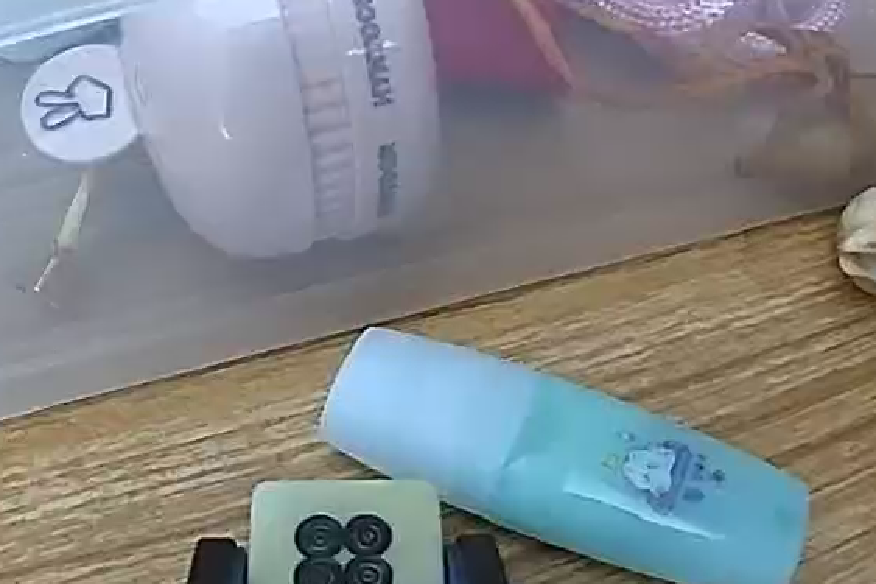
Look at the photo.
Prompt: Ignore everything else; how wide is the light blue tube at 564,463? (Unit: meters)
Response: Just about 0.022 m.

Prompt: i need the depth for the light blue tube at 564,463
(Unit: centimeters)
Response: Its depth is about 12.6 cm.

